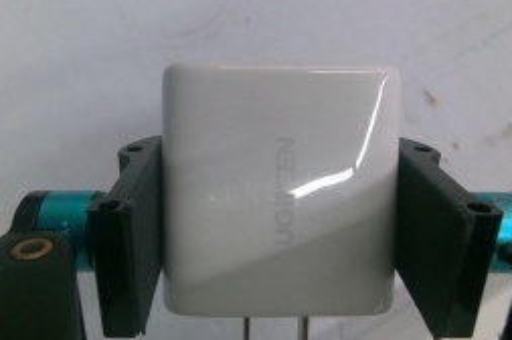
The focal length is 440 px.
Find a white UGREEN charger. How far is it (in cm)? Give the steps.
Location: (280, 134)
Opposite edges: (280, 67), (280, 314)
Apparent size = 314 - 67 = 247 px
Real size: about 5.3 cm
Depth = focal length * real size / apparent size = 440 * 5.3 / 247 = 9.4 cm
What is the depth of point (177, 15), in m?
0.181
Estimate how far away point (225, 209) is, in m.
0.094
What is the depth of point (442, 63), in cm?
19.3
